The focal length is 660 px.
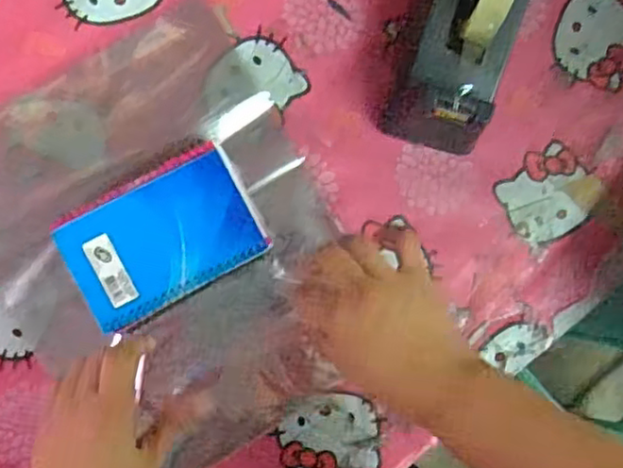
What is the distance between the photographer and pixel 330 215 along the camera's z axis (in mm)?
534

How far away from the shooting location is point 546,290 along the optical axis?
1.798ft

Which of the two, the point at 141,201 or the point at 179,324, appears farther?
the point at 179,324

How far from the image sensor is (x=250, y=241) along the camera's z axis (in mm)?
474

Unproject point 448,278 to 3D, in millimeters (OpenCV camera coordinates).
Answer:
(112, 37, 543)

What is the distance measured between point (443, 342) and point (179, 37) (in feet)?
1.041

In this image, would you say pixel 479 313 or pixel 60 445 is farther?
pixel 479 313

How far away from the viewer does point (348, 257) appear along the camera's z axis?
0.438 meters

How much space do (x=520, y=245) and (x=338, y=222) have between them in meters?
0.153

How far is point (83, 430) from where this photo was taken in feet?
1.364

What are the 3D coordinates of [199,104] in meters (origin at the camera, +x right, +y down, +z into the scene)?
(-0.090, -0.105, 0.536)

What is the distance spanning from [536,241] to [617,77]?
0.154 meters

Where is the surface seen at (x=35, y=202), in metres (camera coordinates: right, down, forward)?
(-0.216, -0.025, 0.519)

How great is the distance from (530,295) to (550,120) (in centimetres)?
14.7

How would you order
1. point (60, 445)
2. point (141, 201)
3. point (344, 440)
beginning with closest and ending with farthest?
point (60, 445) < point (141, 201) < point (344, 440)

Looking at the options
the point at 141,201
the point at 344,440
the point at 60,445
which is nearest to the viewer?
the point at 60,445

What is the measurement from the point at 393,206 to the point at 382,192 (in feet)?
0.047

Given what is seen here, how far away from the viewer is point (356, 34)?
545mm

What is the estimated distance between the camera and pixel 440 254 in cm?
54.4

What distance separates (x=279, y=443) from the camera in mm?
530

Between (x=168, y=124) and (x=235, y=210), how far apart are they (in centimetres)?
11.1

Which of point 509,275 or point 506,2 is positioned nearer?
point 506,2

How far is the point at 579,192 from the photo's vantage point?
55.2 centimetres
